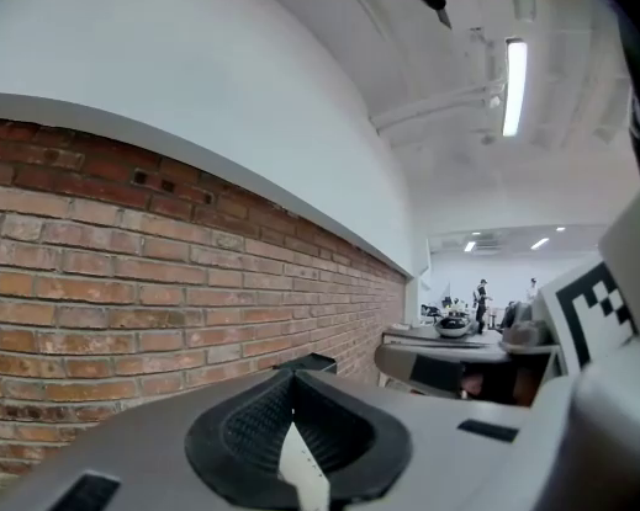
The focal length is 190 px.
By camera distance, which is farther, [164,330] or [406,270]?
[406,270]

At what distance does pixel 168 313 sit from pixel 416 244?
3.233 meters

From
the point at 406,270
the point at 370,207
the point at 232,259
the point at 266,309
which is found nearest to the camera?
the point at 232,259

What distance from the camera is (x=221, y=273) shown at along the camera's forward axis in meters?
0.504

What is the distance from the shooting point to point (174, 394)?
32.0 cm

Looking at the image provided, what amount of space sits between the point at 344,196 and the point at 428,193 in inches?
116.57

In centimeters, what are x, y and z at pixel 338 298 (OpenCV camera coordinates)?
(10.9, 24.6, 105.4)

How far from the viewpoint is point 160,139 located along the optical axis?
0.299m

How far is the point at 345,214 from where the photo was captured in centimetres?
90.7

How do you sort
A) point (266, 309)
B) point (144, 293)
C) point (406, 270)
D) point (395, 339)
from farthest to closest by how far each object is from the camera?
1. point (406, 270)
2. point (395, 339)
3. point (266, 309)
4. point (144, 293)

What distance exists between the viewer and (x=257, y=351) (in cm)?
56.6

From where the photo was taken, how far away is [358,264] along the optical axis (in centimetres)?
132.7

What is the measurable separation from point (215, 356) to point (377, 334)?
1503 millimetres

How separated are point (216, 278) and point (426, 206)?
3.491 metres

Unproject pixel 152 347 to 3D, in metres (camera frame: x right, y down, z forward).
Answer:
(-0.404, 0.219, 0.309)

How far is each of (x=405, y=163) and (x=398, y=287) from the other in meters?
2.012

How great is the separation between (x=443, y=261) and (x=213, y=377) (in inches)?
294.10

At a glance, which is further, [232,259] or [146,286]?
[232,259]

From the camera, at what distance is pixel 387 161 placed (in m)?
2.049

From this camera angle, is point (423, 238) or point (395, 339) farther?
point (423, 238)

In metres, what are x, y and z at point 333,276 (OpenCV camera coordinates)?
(0.076, 0.116, 1.034)

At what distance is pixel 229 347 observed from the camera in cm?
48.7

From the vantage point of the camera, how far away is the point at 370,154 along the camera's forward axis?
147.5cm
